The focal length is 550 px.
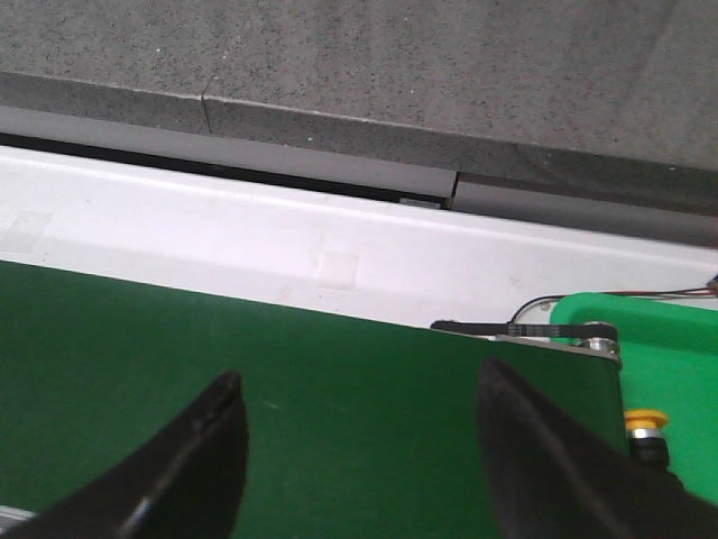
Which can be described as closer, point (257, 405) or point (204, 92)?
point (257, 405)

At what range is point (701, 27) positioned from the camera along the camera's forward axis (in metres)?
0.527

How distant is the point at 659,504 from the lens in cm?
6.5

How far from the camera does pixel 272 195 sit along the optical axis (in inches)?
19.81

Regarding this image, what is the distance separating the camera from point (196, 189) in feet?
1.664

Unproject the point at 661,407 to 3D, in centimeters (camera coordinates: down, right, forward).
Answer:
(10.5, 20.9, 39.0)

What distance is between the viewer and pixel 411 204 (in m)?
0.508

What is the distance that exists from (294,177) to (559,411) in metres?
0.442

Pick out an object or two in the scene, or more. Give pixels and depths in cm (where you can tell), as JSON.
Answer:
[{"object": "white rail", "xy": [338, 248], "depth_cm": 46.7}, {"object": "black cable", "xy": [527, 328]}, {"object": "green container", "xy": [673, 349], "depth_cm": 41.3}, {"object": "belt", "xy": [169, 349], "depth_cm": 33.4}]

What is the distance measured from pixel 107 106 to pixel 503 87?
0.333m

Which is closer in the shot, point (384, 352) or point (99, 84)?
point (384, 352)

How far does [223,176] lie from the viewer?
0.526 metres

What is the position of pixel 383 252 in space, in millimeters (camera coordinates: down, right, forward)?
(-5, 17, 466)

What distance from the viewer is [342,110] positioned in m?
0.434

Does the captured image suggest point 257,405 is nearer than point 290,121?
Yes

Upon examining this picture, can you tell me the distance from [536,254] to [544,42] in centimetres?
19.7

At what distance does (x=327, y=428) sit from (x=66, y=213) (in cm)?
32.3

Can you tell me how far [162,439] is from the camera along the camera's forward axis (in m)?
0.085
